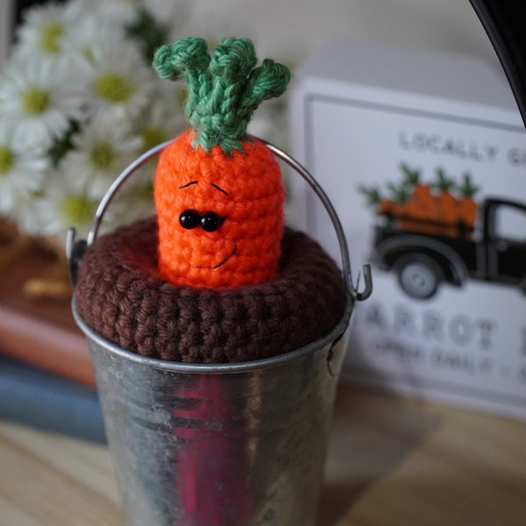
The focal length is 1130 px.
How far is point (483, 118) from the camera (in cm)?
38.5
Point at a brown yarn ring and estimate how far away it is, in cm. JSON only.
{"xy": [204, 310], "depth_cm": 29.4}
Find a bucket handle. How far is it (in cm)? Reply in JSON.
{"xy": [279, 153], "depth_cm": 31.4}
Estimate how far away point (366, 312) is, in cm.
42.9
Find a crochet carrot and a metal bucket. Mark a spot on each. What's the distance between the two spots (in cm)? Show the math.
Crochet carrot: pixel (218, 169), depth ≈ 29.8 cm
Metal bucket: pixel (220, 419), depth ≈ 30.8 cm
Gap across the image ≈ 6.7 cm
Depth gap = 30.8 − 29.8 = 1.0 cm
Distance = √(gap across the image² + depth gap²) = √(6.7² + 1.0²) = 6.8 cm
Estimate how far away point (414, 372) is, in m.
0.434
